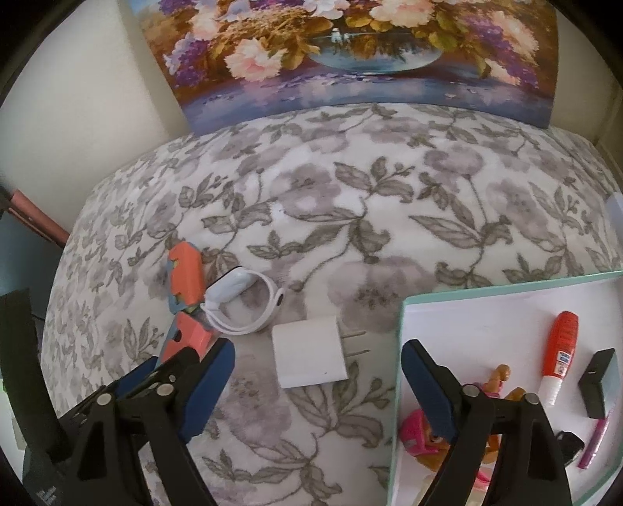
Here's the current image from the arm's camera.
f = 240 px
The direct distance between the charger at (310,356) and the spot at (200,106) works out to 388 mm.
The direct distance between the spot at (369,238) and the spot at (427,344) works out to 91 mm.
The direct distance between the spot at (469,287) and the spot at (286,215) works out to 164 mm.
